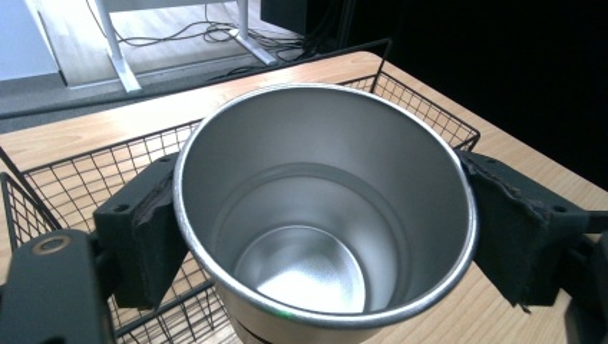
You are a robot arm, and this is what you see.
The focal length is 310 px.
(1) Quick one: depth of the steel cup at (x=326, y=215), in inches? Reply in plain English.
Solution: The distance between the lens and the steel cup at (x=326, y=215) is 5.2 in.
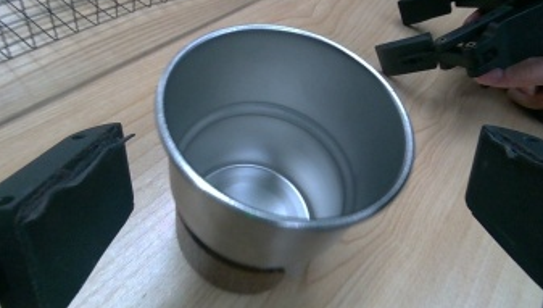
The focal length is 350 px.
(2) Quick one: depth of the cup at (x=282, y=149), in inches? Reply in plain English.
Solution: The distance between the lens and the cup at (x=282, y=149) is 6.5 in.
